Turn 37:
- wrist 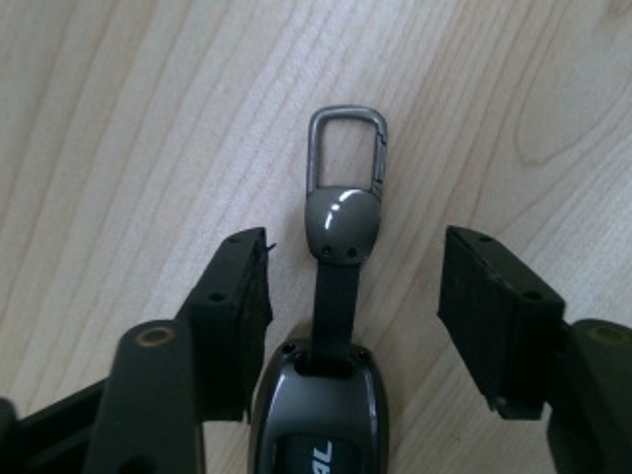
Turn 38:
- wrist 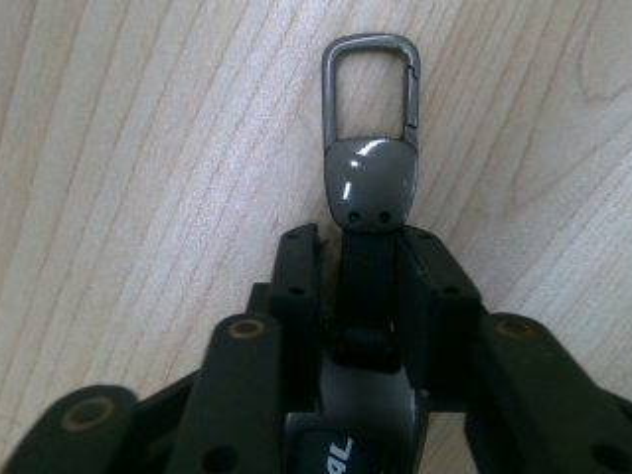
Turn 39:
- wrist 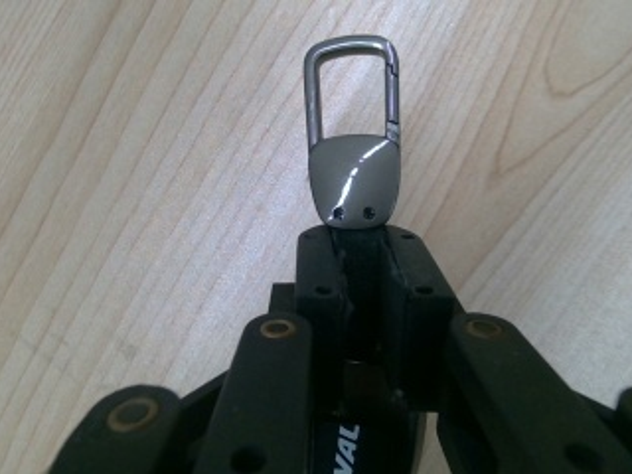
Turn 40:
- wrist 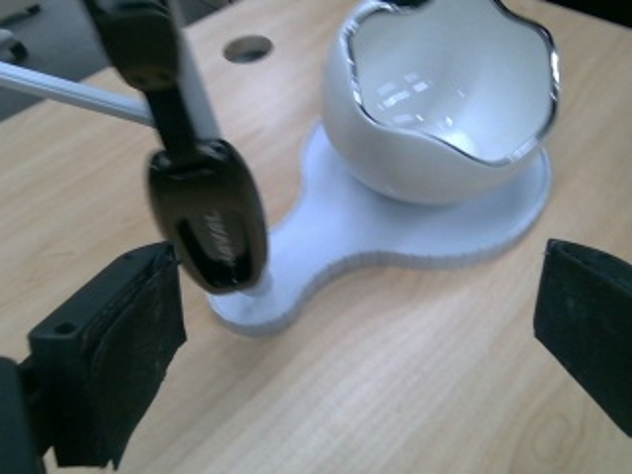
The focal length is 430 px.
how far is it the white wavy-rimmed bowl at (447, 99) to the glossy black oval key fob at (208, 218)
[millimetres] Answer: 197 mm.
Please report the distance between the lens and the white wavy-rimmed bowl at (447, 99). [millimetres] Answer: 286 mm.
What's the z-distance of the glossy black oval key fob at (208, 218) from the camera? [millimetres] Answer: 163 mm.
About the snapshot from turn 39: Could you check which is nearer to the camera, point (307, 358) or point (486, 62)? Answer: Point (307, 358).
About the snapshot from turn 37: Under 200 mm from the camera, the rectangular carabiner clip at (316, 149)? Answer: Yep.
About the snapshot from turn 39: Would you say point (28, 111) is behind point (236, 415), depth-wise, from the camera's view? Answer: Yep.
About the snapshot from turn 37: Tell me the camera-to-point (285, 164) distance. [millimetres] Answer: 125 mm.
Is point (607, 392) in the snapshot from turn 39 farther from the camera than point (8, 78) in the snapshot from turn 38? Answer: Yep.
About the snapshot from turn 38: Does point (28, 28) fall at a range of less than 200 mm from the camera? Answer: Yep.
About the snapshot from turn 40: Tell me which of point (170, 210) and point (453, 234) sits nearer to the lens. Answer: Point (170, 210).
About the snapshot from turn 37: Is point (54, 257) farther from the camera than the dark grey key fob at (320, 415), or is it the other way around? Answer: Point (54, 257).
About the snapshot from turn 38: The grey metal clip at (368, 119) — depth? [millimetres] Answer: 100 mm.
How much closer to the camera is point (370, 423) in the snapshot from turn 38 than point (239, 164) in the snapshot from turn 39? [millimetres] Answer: 52 mm.
